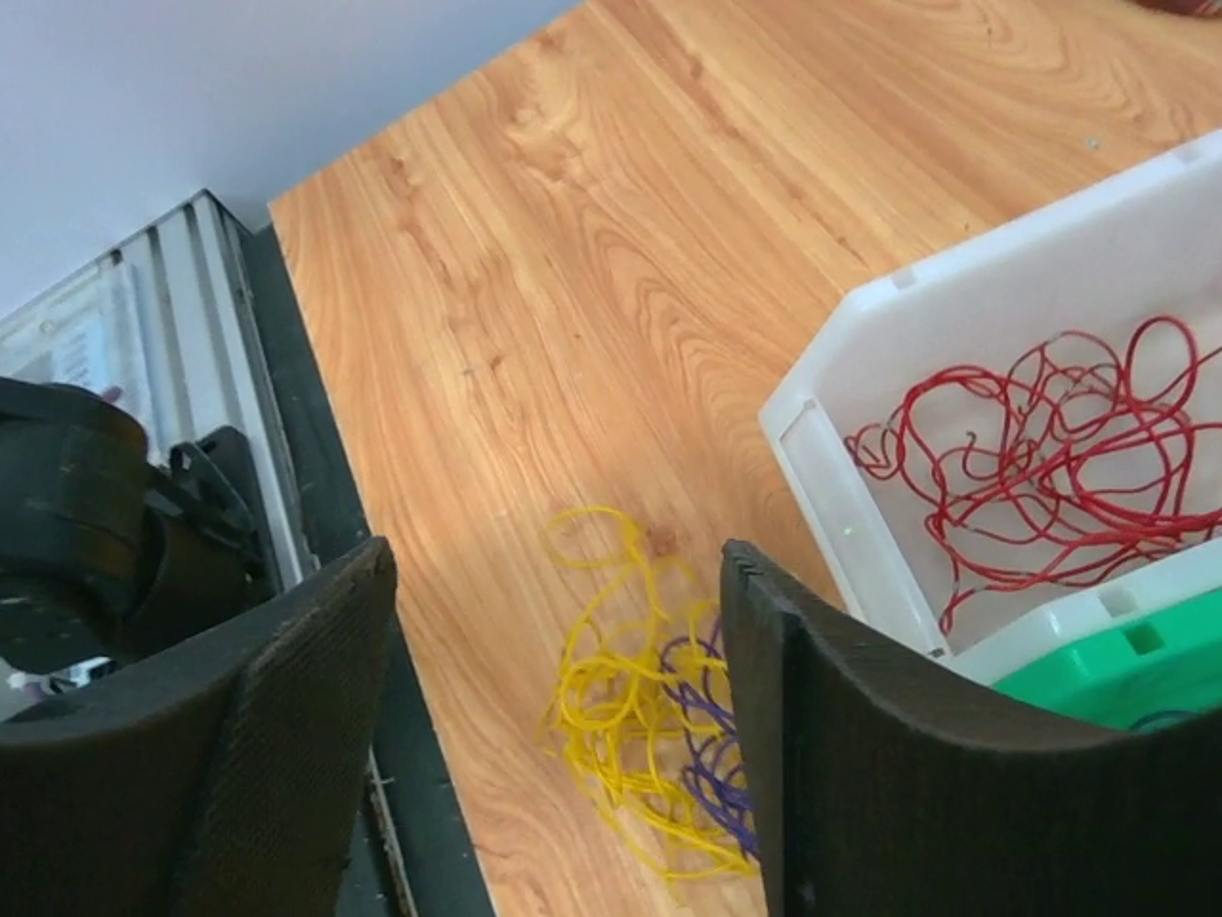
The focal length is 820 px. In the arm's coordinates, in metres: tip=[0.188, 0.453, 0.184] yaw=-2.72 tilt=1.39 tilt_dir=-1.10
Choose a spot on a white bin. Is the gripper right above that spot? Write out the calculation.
White bin: pixel (1119, 256)
Spot straight below the gripper: (725, 735)
Gap right in the image ~ 0.149 m
Gap up in the image ~ 0.126 m
Image right, in the arm's axes = (cos(yaw), sin(yaw)) = (cos(-2.72), sin(-2.72)) = (-0.912, -0.409)
Image up, in the arm's axes = (-sin(yaw), cos(yaw)) = (0.409, -0.912)
Move = gap right * image right + gap up * image up = 0.149 * (-0.912, -0.409) + 0.126 * (0.409, -0.912) = (-0.084, -0.176) m
New position = tip + move = (0.188, 0.453) + (-0.084, -0.176) = (0.104, 0.277) m
Length of the move = sqrt((-0.084)**2 + (-0.176)**2) = 0.195 m
Lined up (within 0.02 m)? 0.195 >= 0.02, so no
